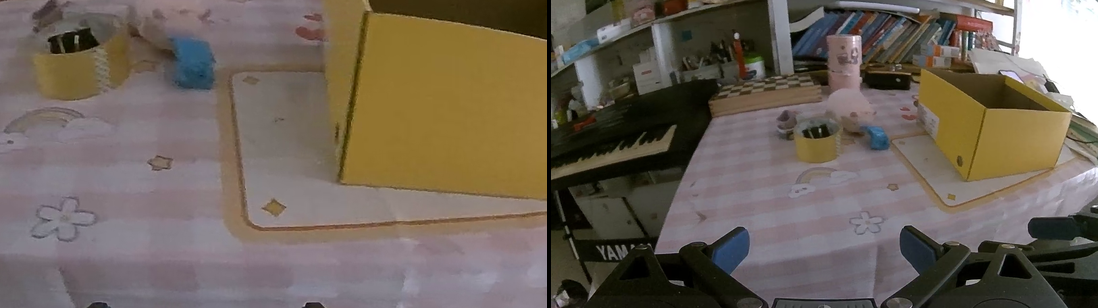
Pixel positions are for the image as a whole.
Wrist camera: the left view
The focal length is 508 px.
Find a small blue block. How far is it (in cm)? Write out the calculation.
Pixel: (191, 65)
Edge pixels: (172, 62), (215, 62)
Size in pixels = 215 - 172 = 43 px
Physical size ≈ 3.4 cm
Depth = focal length * physical size / size in pixels = 508 * 3.4 / 43 = 40.2 cm
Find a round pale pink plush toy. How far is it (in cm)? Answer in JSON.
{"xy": [168, 5], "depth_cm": 41.5}
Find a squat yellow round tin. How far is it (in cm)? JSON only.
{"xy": [80, 69], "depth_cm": 38.5}
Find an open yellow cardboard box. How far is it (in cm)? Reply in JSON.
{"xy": [492, 96], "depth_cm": 25.2}
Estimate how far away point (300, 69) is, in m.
0.429
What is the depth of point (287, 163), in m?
0.332
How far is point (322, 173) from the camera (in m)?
0.323
